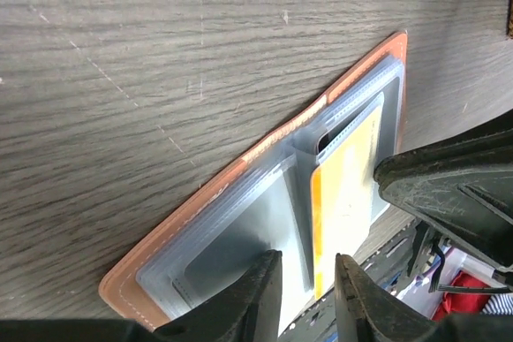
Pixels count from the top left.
How far should you strafe to line up with the yellow-orange card at 342,181? Answer in m. Just the number. Positive means right. Answer: +0.016
Still short of the yellow-orange card at 342,181 after the jaws advance 0.07 m straight ahead? (yes/no) Answer: No.
